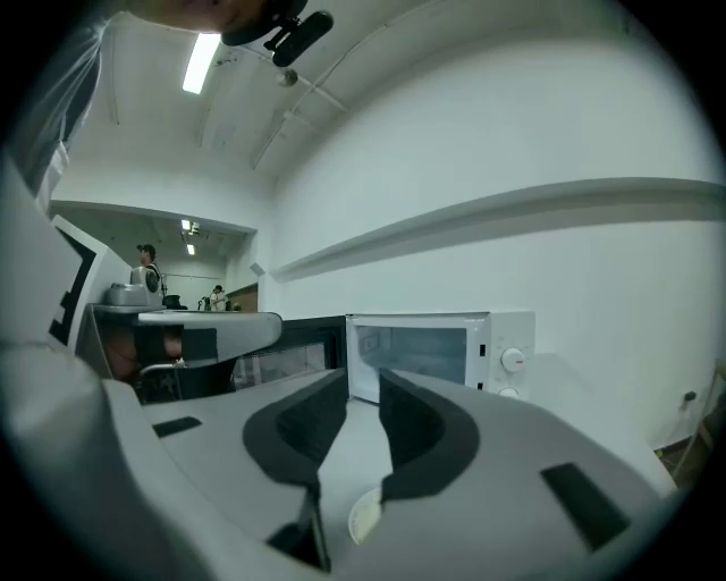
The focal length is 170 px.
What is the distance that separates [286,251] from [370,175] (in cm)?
121.9

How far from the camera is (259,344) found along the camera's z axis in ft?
0.378

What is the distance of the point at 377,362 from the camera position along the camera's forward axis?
55.6cm

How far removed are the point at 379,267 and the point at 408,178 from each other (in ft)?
1.894

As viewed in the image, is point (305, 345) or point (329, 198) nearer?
point (305, 345)

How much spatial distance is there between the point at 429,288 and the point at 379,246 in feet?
1.477

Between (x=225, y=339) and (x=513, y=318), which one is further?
(x=513, y=318)

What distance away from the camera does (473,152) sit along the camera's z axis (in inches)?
24.08

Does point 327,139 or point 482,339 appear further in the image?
point 327,139

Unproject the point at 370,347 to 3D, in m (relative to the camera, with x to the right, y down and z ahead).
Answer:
(0.023, 0.200, 0.557)

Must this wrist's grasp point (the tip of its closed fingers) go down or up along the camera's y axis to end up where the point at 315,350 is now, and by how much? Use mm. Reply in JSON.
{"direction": "down", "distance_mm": 90}

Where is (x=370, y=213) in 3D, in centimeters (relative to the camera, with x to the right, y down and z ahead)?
(4.3, -46.9, 102.4)

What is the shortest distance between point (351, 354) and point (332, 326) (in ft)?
0.327

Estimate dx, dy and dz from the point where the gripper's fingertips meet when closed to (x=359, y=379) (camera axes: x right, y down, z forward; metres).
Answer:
(-0.006, 0.198, 0.332)

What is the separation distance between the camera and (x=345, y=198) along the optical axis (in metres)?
1.182

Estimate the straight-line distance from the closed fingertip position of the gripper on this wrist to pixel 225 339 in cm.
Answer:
8.4

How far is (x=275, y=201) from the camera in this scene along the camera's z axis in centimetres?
220.3

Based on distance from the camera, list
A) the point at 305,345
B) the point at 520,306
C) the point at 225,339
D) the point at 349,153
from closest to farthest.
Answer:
1. the point at 225,339
2. the point at 305,345
3. the point at 520,306
4. the point at 349,153

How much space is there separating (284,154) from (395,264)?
225.9 cm

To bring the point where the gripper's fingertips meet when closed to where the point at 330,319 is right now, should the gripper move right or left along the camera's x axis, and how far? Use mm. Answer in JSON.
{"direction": "left", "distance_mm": 71}

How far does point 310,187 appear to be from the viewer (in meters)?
1.534

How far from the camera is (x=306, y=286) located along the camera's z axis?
5.674 feet

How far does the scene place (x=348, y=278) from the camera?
1.330 metres

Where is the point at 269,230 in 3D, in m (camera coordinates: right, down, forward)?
(-1.343, -0.821, 2.198)

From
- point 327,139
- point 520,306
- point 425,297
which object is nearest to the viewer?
point 520,306

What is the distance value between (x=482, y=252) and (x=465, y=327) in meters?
0.644

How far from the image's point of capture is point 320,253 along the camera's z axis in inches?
56.14
